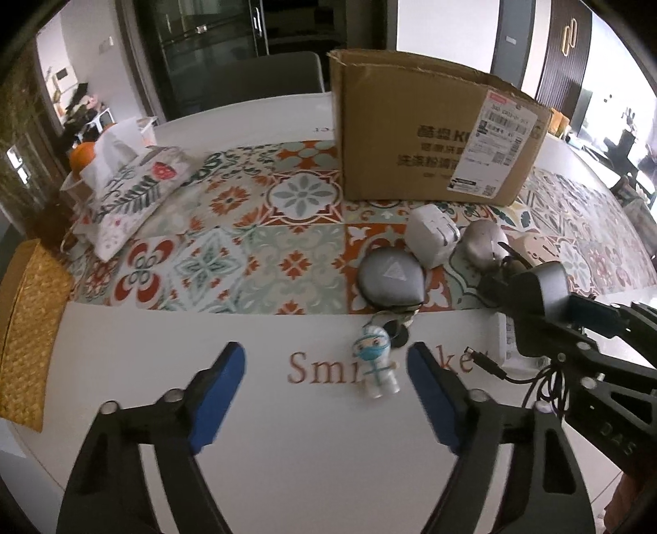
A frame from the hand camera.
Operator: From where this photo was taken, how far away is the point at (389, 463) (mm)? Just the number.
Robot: 142
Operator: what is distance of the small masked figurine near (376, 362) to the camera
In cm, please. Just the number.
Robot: 16.3
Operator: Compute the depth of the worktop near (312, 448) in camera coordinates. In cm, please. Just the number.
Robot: 15.2
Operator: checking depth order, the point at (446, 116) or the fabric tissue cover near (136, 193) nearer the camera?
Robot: point at (446, 116)
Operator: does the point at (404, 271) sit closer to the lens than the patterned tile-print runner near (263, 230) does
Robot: yes
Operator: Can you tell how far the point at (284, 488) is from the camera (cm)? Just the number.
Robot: 13.5
